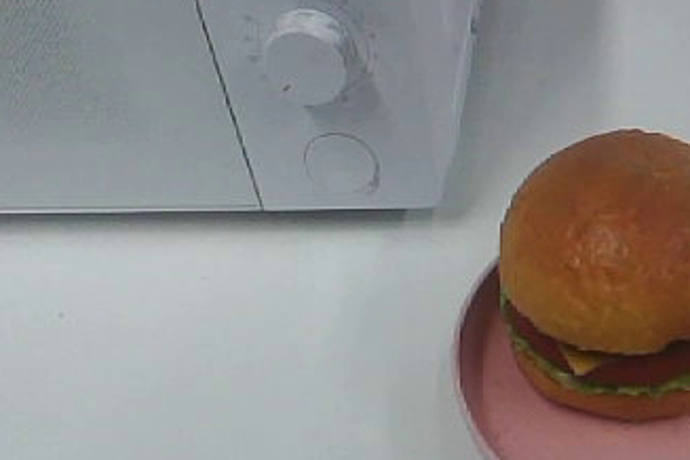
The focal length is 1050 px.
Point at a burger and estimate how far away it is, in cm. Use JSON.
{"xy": [638, 296], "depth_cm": 38.2}
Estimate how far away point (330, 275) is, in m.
0.52
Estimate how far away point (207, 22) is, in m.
0.45
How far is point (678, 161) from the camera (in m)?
0.39
